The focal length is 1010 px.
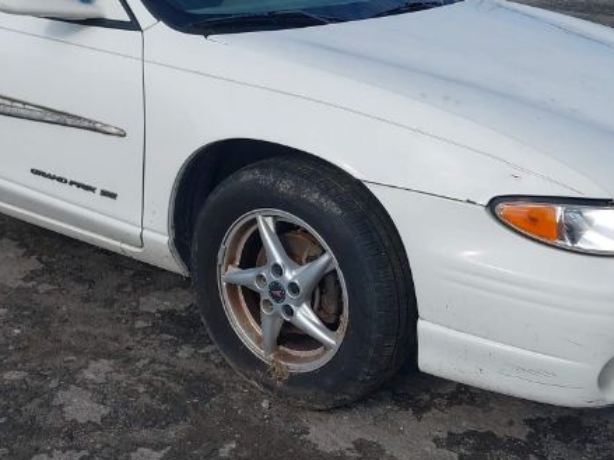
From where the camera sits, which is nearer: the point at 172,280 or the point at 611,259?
the point at 611,259

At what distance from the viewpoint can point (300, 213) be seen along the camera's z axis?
275 cm

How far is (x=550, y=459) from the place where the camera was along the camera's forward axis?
9.18 feet

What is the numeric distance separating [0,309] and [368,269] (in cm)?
153

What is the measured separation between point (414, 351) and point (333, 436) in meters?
0.33

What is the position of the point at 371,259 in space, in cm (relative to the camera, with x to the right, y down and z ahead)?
(17, 8, 265)

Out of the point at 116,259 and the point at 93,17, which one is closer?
the point at 93,17

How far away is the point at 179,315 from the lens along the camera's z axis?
11.7ft

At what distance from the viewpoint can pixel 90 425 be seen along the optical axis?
2865mm

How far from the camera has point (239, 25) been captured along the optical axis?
122 inches

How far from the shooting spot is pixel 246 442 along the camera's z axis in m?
2.81

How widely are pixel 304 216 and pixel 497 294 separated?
1.86ft

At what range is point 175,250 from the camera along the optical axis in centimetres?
318

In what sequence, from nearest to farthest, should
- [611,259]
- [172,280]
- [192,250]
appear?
[611,259], [192,250], [172,280]

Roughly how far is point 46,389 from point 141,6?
1.21 m

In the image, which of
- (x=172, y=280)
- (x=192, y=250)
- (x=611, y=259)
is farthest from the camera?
(x=172, y=280)

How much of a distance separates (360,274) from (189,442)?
67 centimetres

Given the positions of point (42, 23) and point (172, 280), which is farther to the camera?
point (172, 280)

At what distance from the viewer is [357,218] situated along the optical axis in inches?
105

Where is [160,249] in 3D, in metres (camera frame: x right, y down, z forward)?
(-0.47, 0.06, 3.20)

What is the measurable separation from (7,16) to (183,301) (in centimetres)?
117

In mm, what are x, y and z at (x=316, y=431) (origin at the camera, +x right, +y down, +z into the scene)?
(27, 571, 2888)

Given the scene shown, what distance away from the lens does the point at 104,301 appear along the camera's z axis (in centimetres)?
364
